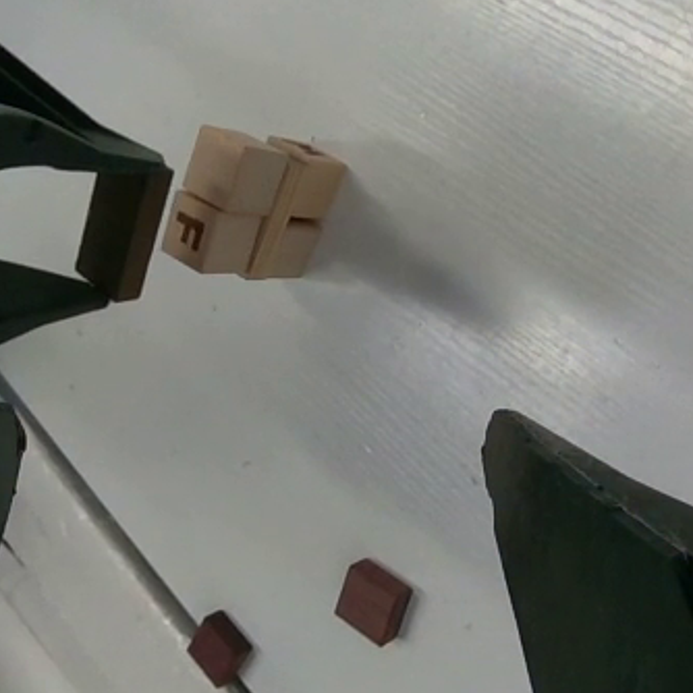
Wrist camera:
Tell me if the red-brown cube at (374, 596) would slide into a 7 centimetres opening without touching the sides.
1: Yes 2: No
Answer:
1
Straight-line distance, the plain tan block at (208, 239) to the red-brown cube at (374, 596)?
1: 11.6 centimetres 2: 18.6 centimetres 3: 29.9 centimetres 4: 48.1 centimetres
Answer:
2
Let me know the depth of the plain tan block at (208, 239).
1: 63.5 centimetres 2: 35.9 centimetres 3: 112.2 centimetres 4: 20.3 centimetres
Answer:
2
